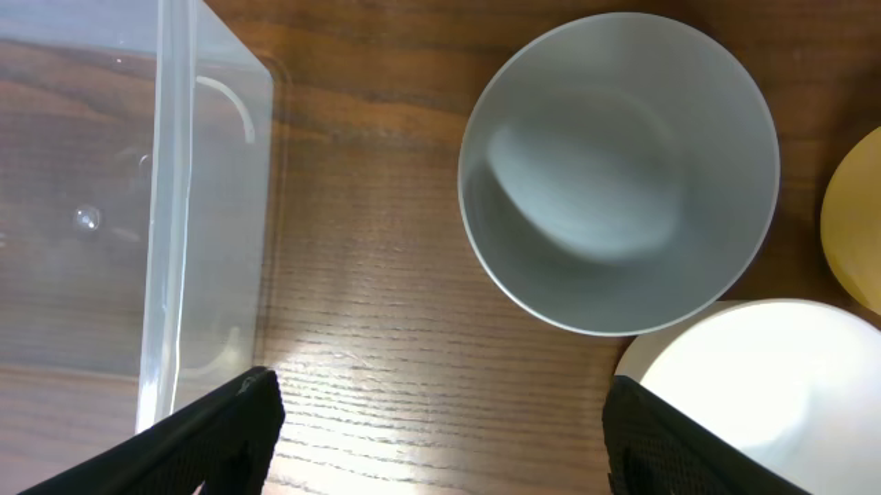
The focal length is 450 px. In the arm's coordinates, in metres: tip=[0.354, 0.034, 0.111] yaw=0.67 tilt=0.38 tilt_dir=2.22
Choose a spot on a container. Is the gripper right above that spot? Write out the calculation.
Container: at (135, 87)
Where the gripper would land: (435, 303)
Offset right in the picture ≈ -0.143 m
Offset up in the picture ≈ 0.103 m
Picture right, in the arm's axes = (cos(yaw), sin(yaw)) = (cos(0.67), sin(0.67)) = (0.784, 0.621)
Picture up, in the arm's axes = (-sin(yaw), cos(yaw)) = (-0.621, 0.784)
Move = offset right * picture right + offset up * picture up = -0.143 * (0.784, 0.621) + 0.103 * (-0.621, 0.784) = (-0.176, -0.008) m
Goal = tip + move = (0.354, 0.034) + (-0.176, -0.008) = (0.178, 0.026) m
Distance to move = sqrt((-0.176)^2 + (-0.008)^2) = 0.176 m
Lined up (within 0.02 m)? 0.176 >= 0.02, so no
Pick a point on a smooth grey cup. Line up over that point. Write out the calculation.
Smooth grey cup: at (620, 158)
Where the gripper would land: (435, 303)
Offset right in the picture ≈ 0.087 m
Offset up in the picture ≈ 0.070 m
Picture right, in the arm's axes = (cos(yaw), sin(yaw)) = (cos(0.67), sin(0.67)) = (0.784, 0.621)
Picture up, in the arm's axes = (-sin(yaw), cos(yaw)) = (-0.621, 0.784)
Move = offset right * picture right + offset up * picture up = 0.087 * (0.784, 0.621) + 0.070 * (-0.621, 0.784) = (0.025, 0.109) m
Goal = tip + move = (0.354, 0.034) + (0.025, 0.109) = (0.379, 0.143) m
Distance to move = sqrt(0.025^2 + 0.109^2) = 0.112 m
Lined up to begin with (within 0.02 m)? 0.112 >= 0.02, so no
